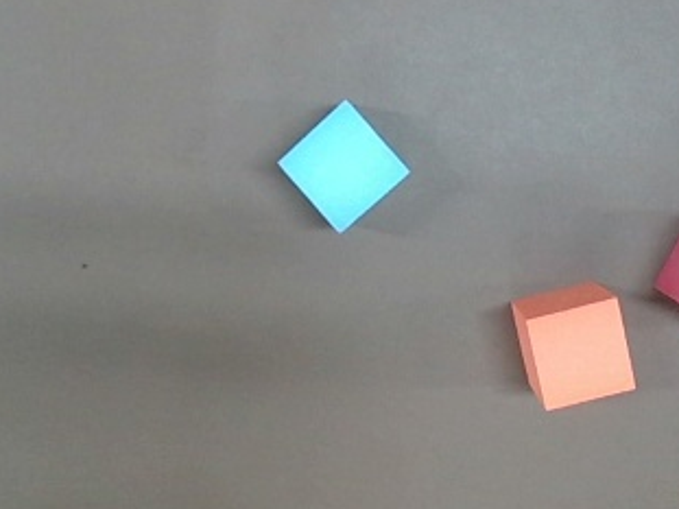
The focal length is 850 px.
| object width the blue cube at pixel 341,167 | 0.059 m |
